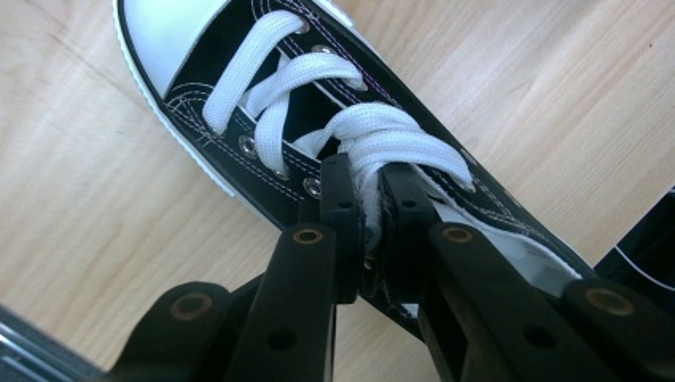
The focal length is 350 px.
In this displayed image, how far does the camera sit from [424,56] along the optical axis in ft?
0.683

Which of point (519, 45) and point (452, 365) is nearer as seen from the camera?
point (452, 365)

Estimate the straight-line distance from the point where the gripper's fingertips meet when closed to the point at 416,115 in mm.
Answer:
48

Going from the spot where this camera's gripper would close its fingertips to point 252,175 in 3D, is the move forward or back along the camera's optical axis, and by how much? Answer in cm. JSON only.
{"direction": "forward", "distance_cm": 3.4}

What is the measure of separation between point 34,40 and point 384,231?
8.89 inches

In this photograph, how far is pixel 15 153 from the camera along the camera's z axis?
0.658 ft

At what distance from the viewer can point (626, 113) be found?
0.735ft

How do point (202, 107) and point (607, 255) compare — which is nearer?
point (202, 107)

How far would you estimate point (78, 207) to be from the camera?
0.209m

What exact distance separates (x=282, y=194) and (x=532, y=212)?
0.585 feet

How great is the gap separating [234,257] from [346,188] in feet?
0.491

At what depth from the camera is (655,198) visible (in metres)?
0.237

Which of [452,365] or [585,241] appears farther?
[585,241]

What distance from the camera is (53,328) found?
8.70 inches

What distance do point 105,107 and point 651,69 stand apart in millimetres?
338

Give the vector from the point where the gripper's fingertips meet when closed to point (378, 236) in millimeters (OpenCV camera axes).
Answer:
(2, 11, -13)

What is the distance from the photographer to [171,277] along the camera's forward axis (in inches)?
8.68

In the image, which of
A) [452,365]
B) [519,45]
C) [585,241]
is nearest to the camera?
[452,365]

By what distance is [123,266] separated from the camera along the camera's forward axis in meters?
0.217

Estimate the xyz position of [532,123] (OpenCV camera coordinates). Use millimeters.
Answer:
(125, -44, 220)

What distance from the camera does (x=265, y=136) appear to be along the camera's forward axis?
14.4 centimetres

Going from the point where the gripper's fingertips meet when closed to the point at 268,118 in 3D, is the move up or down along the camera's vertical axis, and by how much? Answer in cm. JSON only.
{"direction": "up", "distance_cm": 3.3}

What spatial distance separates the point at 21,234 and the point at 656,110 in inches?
16.14

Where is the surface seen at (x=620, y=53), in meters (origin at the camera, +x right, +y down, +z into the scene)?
(0.178, -0.087, 0.216)

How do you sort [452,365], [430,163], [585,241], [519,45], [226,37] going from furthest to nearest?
[585,241], [519,45], [226,37], [430,163], [452,365]

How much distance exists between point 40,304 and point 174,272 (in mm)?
86

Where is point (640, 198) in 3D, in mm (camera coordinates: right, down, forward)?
(208, 5, 236)
